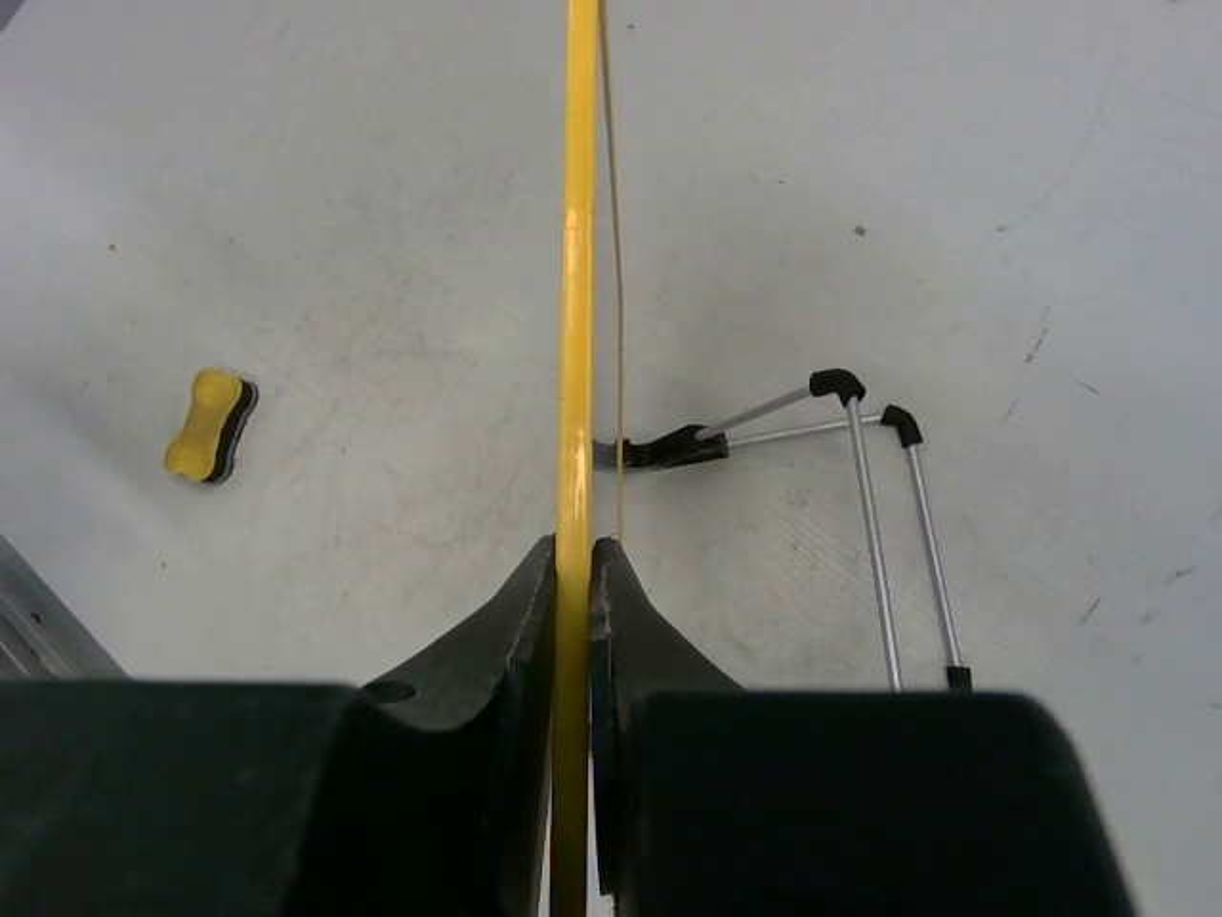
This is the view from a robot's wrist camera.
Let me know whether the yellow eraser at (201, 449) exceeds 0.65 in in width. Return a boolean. True
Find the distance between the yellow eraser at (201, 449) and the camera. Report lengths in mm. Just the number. 476
